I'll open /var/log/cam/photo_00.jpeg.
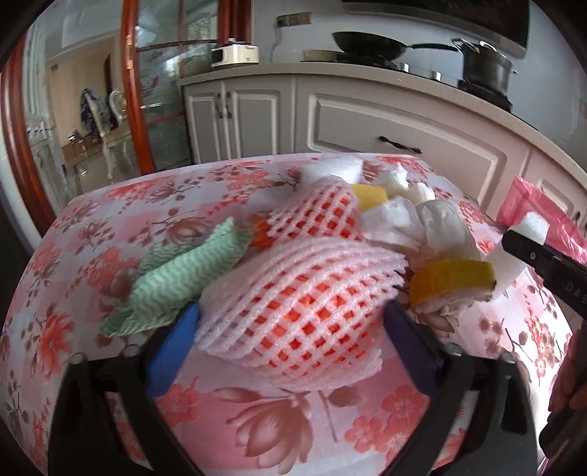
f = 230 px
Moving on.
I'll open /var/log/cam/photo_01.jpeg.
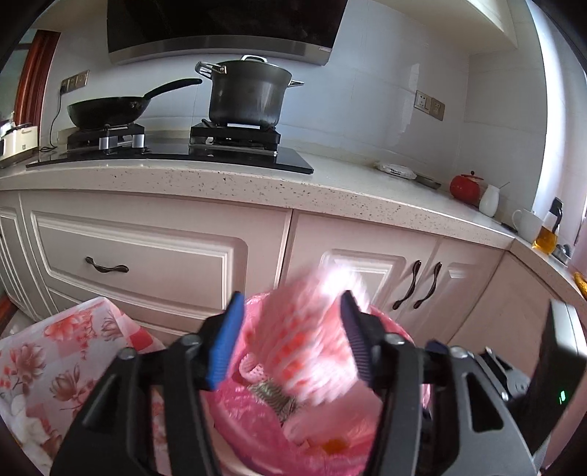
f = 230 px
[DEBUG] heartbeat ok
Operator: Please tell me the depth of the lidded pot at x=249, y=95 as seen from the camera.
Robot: 0.423 m
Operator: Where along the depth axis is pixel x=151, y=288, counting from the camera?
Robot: 0.382 m
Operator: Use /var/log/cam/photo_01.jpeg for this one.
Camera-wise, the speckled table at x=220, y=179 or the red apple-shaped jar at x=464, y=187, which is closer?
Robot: the speckled table
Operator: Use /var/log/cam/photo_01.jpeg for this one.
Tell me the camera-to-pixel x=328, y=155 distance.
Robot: 0.825 m
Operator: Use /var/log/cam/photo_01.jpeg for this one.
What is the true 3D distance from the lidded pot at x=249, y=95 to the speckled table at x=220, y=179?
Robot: 0.287 m
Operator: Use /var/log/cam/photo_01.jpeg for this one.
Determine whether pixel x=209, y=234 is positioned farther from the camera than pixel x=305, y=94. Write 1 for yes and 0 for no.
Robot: 0
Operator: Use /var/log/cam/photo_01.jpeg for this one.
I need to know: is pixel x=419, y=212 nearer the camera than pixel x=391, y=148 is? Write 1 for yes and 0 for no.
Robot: 1
